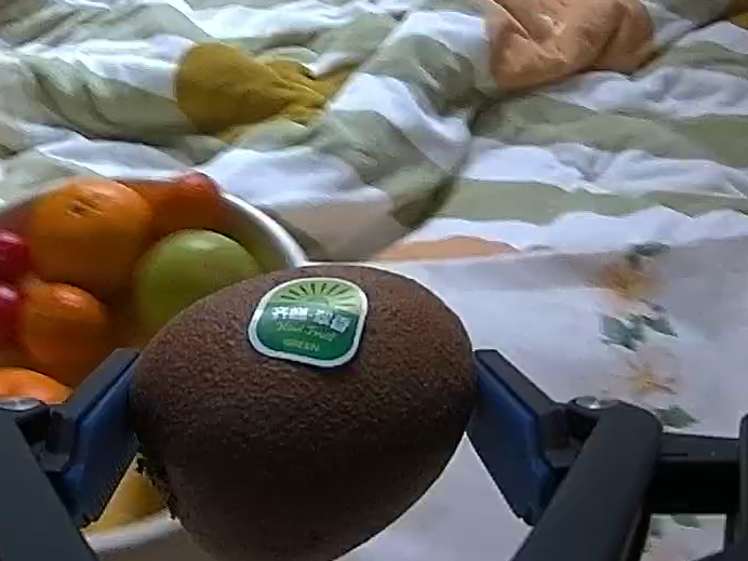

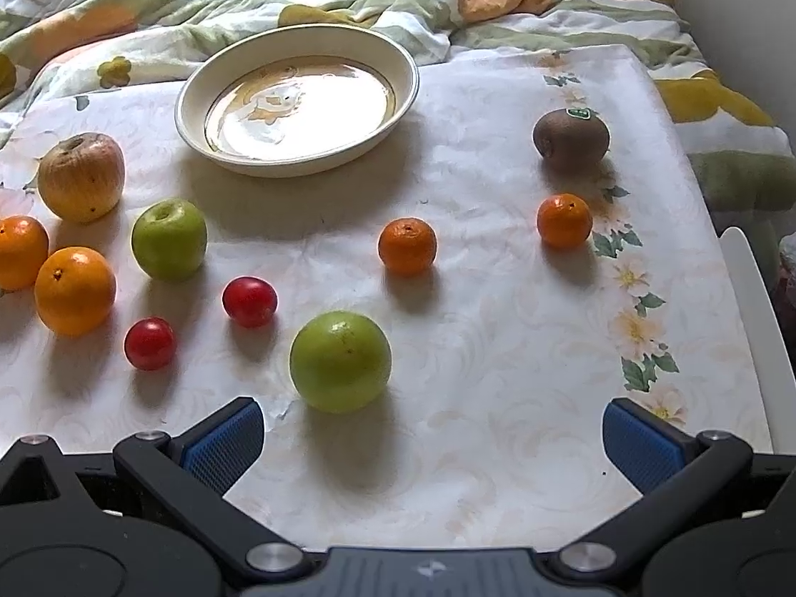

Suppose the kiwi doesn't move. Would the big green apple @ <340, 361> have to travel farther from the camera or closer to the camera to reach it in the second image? farther
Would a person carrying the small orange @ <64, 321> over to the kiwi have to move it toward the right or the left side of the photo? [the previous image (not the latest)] right
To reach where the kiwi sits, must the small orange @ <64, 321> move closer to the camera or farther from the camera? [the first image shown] closer
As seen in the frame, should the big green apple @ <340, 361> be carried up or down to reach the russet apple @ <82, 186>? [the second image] up
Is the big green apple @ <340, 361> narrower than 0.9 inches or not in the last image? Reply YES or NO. NO
